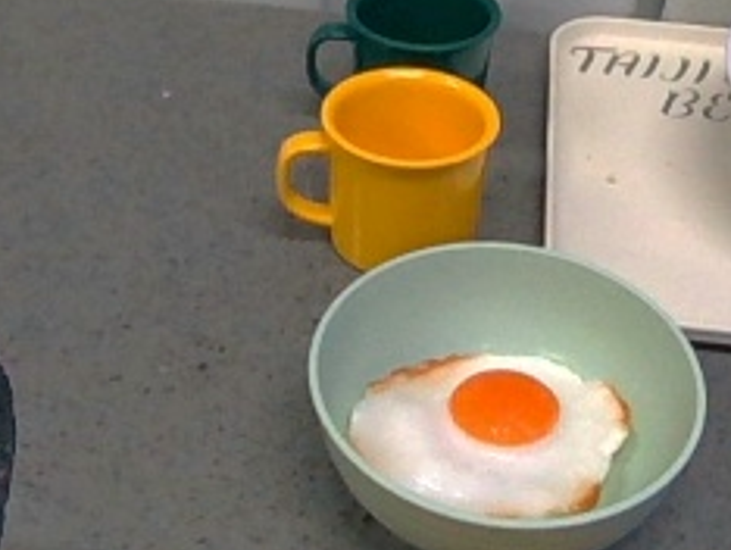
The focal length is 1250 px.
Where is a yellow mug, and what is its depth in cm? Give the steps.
Pixel: (420, 189)
Opposite edges: (281, 142), (482, 187)
Span in pixels = √((482 − 281)² + (187 − 142)²) = 206 px
Physical span ≈ 8.9 cm
Depth = focal length × physical span / span in pixels = 1250 × 8.9 / 206 = 54.0 cm
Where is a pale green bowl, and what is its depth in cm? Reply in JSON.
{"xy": [454, 298], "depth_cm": 48.2}
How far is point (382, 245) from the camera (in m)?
0.543
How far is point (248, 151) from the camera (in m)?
0.635
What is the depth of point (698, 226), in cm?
59.6
